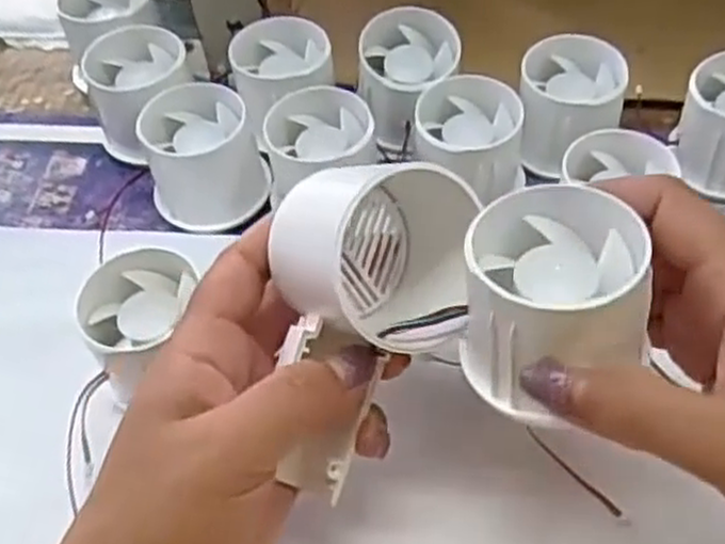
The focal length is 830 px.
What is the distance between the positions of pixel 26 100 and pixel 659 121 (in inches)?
14.03

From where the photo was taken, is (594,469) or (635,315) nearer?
(635,315)

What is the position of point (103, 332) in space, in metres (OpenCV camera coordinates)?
(-0.105, 0.025, 0.343)

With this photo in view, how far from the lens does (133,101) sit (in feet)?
1.346

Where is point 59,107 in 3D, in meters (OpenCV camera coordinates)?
(-0.173, -0.094, 0.483)

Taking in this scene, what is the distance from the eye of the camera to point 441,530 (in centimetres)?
32.3

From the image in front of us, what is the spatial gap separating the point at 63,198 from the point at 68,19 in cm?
10.4

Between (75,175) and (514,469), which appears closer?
(514,469)

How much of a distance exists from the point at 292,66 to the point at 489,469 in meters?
0.228

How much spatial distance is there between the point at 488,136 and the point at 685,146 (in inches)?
3.86

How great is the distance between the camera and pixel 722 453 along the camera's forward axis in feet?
0.671

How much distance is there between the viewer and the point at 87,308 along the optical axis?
33.9 centimetres

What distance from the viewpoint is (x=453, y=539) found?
0.321m

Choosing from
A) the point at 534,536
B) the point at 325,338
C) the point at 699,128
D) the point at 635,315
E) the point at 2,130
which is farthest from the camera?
the point at 2,130

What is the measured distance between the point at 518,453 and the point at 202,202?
0.194 metres

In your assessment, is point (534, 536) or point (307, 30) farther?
point (307, 30)

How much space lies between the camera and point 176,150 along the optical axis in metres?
0.397

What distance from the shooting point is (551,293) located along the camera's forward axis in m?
0.238

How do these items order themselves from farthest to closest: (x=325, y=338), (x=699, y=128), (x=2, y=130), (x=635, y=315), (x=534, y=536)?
(x=2, y=130) → (x=699, y=128) → (x=534, y=536) → (x=325, y=338) → (x=635, y=315)

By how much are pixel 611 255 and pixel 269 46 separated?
260 millimetres

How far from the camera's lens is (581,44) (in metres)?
0.413

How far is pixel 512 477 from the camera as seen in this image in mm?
330

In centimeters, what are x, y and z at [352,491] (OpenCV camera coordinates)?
(-0.4, 8.7, 32.9)
